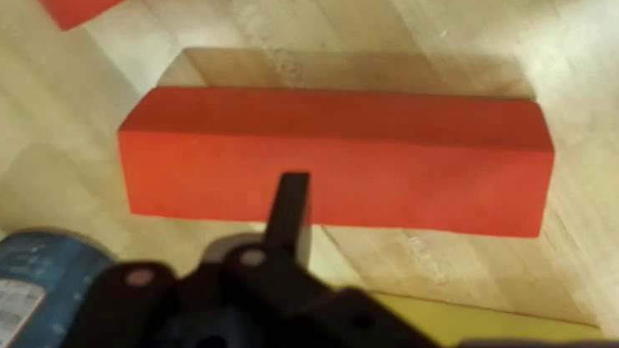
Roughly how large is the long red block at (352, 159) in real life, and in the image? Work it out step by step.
Real size ≈ 14.5 cm
Endpoints: (120, 147), (551, 170)
Size in pixels = √((551 - 120)² + (170 - 147)²) = 432 px
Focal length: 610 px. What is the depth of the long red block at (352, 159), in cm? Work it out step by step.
Depth = focal length · real size / size in pixels = 610 · 14.5 / 432 = 20.5 cm
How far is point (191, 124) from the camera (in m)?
0.211
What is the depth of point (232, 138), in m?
0.205
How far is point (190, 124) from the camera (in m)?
0.211
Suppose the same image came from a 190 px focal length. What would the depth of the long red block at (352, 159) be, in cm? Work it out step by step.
Depth = focal length · real size / size in pixels = 190 · 14.5 / 432 = 6.4 cm
